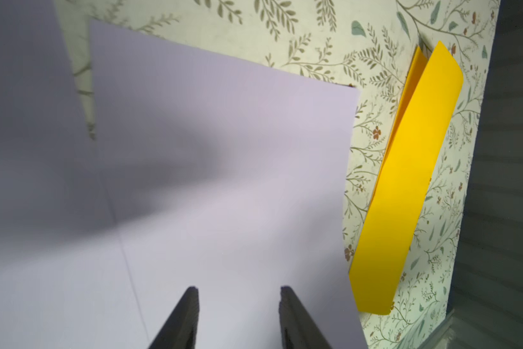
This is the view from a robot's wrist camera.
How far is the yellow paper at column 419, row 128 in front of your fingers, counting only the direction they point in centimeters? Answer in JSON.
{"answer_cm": 18.8}
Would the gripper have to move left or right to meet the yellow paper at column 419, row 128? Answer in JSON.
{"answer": "right"}
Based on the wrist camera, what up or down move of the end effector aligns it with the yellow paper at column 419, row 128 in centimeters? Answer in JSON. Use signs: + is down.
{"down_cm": -1.9}
